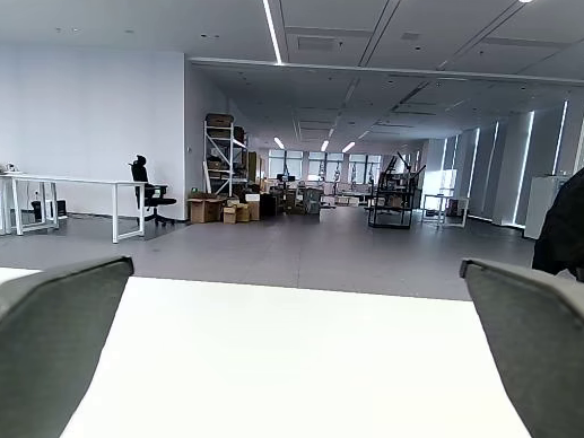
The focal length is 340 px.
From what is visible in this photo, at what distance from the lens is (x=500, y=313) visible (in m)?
0.078

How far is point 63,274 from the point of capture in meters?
0.071

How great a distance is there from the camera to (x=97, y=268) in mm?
84

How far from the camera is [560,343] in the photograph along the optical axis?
5.9 centimetres

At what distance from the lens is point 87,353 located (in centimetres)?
7.8

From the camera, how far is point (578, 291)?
61 millimetres

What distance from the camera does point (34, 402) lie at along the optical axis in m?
0.060

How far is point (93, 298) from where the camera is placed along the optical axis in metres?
0.081

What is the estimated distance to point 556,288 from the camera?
6.2cm

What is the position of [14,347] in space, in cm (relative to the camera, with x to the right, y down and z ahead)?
(-4.6, 2.1, 5.6)

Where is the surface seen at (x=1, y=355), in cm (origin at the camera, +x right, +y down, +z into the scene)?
(-4.6, 2.2, 5.4)

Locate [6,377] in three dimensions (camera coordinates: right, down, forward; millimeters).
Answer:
(-46, 26, 55)
